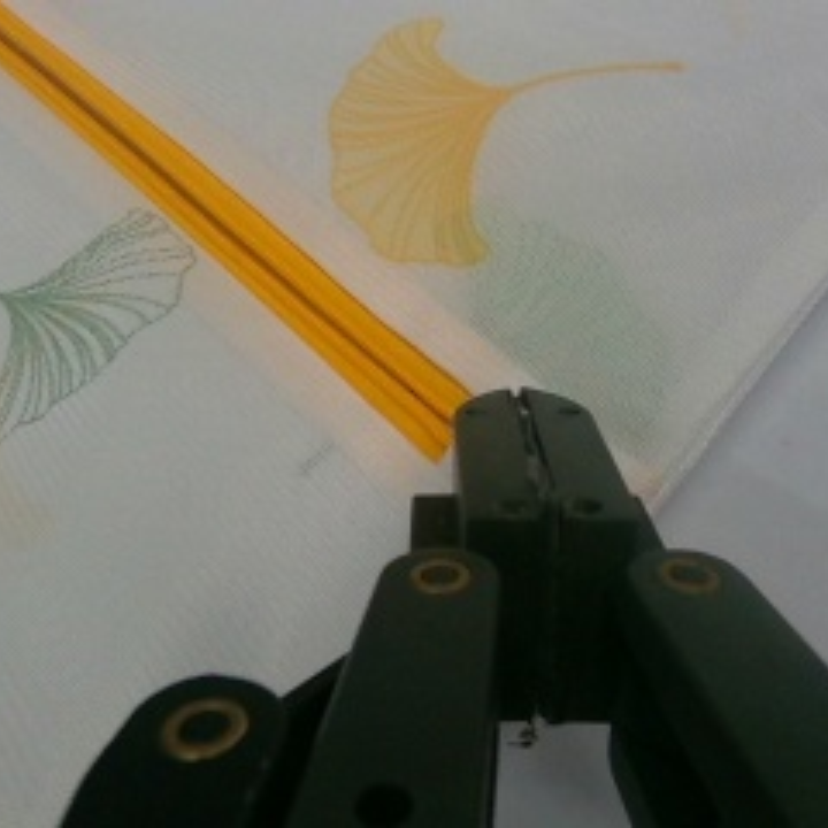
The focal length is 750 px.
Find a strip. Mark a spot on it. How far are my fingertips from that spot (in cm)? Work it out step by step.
Where the fingertips would meet: at (512, 471), depth ≈ 11.2 cm
Strip: at (401, 384), depth ≈ 12.1 cm
Ahead = object depth - fingertip depth = 12.1 - 11.2 = 0.9 cm
Right of the fingertips ≈ -1.7 cm
Down from the fingertips ≈ -1.3 cm
Straight-line distance = √(ahead² + right² + down²) = √(0.9² + (-1.7)² + (-1.3)²) = 2.3 cm
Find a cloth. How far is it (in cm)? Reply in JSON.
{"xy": [81, 484], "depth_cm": 12.5}
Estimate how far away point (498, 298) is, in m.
0.122
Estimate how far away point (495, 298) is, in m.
0.122
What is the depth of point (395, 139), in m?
0.137
